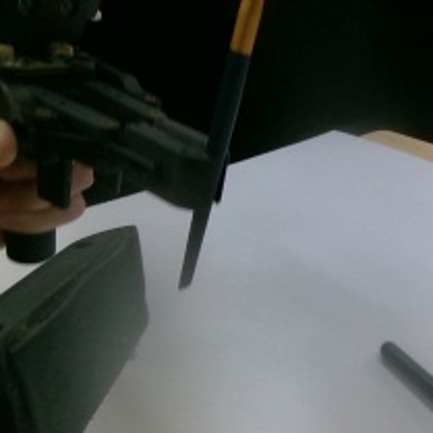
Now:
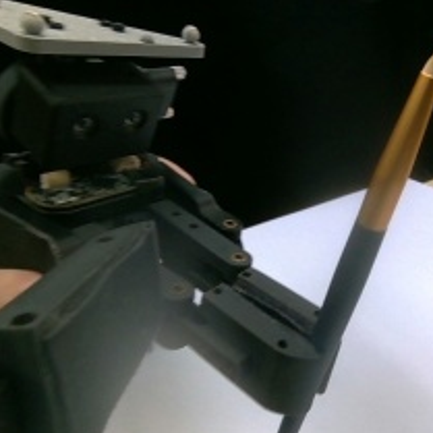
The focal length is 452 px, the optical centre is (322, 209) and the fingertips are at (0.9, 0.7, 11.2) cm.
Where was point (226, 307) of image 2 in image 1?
[141, 130]
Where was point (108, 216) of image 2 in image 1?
[49, 85]
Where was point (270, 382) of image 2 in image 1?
[177, 183]
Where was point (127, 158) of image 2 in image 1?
[63, 45]
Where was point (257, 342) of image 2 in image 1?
[163, 151]
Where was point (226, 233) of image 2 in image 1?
[148, 103]
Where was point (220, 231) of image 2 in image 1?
[143, 101]
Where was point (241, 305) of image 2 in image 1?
[154, 132]
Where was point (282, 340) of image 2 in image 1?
[183, 149]
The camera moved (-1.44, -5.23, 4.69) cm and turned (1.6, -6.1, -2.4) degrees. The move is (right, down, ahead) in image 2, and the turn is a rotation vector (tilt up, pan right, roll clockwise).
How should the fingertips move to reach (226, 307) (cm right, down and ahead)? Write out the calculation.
Match in image 1: (141, 130)
Lens distortion: small
Corrected for the turn = (141, 130) rotated by (-1.6, 6.1, 2.4) degrees = (198, 139)
Disparity in y = 139 - 307 = -168 px
Pixels from centre = 139 - 209 = -70 px
Depth = (focal length * move down - pixels from centre * move ahead) / disparity = (452 * (-5.23) - (-70) * 4.69) / (-168) = (-2363.96 - (-328.3)) / (-168) = -2035.66 / (-168) = 12.1 cm
Right of the camera = (x - centre x) * depth / focal length = (226 - 322) * 12.1 / 452 = -2.6 cm
Down from the camera = (y - centre y) * depth / focal length = (307 - 209) * 12.1 / 452 = 2.6 cm
From the fingertips = (right, down, depth) - fingertips = (-2.6, 2.6, 12.1) - (0.9, 0.7, 11.2) = (-3.5, 1.9, 0.9) cm
Between the fingers? no
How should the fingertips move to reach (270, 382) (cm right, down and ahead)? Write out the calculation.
Match in image 1: (177, 183)
Lens distortion: small
Corrected for the turn = (177, 183) rotated by (-1.6, 6.1, 2.4) degrees = (230, 191)
Disparity in y = 191 - 382 = -191 px
Pixels from centre = 191 - 209 = -18 px
Depth = (focal length * move down - pixels from centre * move ahead) / disparity = (452 * (-5.23) - (-18) * 4.69) / (-191) = (-2363.96 - (-84.42)) / (-191) = -2279.54 / (-191) = 11.9 cm
Right of the camera = (x - centre x) * depth / focal length = (270 - 322) * 11.9 / 452 = -1.4 cm
Down from the camera = (y - centre y) * depth / focal length = (382 - 209) * 11.9 / 452 = 4.6 cm
From the fingertips = (right, down, depth) - fingertips = (-1.4, 4.6, 11.9) - (0.9, 0.7, 11.2) = (-2.3, 3.9, 0.7) cm
Between the fingers? no
